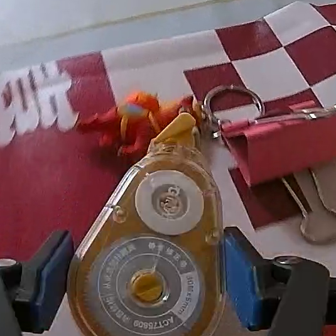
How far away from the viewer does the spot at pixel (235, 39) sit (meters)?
0.253 m
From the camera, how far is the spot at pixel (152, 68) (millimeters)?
240 mm
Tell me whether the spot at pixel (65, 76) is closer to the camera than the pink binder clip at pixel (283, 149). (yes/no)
no
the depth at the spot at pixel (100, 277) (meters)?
0.139 m
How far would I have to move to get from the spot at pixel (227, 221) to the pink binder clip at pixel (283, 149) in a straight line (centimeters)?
3.7 cm
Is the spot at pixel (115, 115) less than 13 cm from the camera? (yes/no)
no
